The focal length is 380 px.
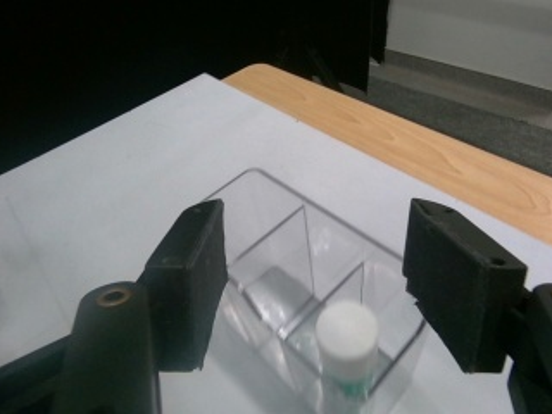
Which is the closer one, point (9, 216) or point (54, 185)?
point (9, 216)

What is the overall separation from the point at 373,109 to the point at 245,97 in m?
0.164

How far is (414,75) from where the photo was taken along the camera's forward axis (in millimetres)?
1748

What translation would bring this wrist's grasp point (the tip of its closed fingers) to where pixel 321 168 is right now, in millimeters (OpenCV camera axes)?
(35, -45, 262)

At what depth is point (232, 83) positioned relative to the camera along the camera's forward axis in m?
0.558

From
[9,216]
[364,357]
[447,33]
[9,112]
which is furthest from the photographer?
[447,33]

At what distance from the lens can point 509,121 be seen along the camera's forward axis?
1428 mm

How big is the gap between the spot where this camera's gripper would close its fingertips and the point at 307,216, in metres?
0.103

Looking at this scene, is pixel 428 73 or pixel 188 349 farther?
pixel 428 73

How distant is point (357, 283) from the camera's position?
21.6 cm

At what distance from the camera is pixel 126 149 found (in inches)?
17.37

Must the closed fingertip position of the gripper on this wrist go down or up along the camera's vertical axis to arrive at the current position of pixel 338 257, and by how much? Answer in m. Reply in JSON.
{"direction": "down", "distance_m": 0.023}

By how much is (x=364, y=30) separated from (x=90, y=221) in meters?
1.248

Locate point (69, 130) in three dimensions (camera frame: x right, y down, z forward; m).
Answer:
(-0.491, -0.183, 0.896)

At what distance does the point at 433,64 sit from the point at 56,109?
150.9cm

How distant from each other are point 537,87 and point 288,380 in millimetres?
1616

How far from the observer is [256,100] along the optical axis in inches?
18.88

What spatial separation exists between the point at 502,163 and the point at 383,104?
52.21 inches

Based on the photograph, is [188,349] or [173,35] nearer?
[188,349]

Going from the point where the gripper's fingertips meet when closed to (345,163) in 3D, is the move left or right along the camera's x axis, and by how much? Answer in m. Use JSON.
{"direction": "right", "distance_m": 0.059}

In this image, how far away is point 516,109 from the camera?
1.447 meters

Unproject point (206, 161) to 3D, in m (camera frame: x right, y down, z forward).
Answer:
(-0.075, -0.049, 0.407)

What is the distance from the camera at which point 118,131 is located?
47.1 cm

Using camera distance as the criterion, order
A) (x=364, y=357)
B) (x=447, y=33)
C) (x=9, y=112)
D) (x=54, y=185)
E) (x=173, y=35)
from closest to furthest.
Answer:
(x=364, y=357) < (x=54, y=185) < (x=9, y=112) < (x=173, y=35) < (x=447, y=33)

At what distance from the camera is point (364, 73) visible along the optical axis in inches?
56.34

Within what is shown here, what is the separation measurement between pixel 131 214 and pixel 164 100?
20.9 cm

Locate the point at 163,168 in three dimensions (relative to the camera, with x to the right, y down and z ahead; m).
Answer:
(-0.122, -0.042, 0.408)
